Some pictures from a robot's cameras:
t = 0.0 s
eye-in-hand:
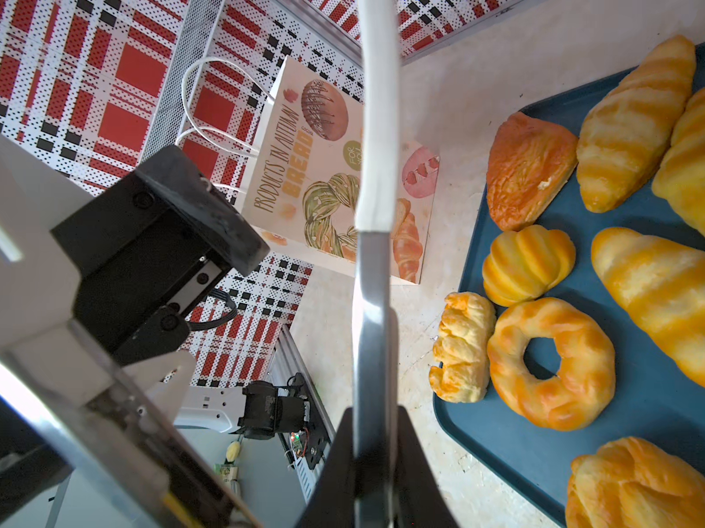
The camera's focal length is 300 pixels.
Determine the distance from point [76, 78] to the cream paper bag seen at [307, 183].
Roughly 22.8 inches in a straight line.
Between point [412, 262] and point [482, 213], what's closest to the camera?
That's point [482, 213].
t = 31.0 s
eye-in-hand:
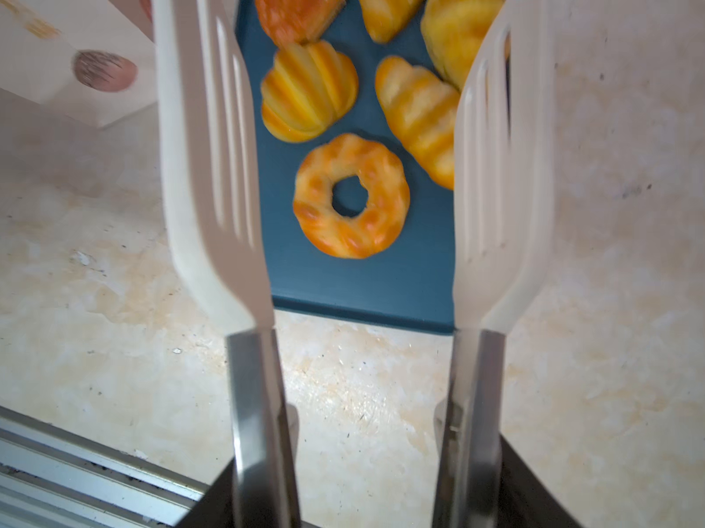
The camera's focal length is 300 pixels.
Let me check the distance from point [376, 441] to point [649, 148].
About 15.0 inches apart.
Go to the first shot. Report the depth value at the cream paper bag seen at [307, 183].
It's about 14.2 inches away.
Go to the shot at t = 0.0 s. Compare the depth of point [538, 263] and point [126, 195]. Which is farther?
Point [538, 263] is farther.
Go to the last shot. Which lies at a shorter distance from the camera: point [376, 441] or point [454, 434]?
Closer: point [454, 434]
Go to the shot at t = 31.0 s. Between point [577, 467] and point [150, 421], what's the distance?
About 16.7 inches.
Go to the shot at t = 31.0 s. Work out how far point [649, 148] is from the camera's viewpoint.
Its depth is about 10.7 inches.
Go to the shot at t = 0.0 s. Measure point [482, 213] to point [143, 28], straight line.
I'd say 29.0 inches.
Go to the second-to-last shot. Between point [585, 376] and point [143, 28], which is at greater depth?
Looks like point [143, 28].
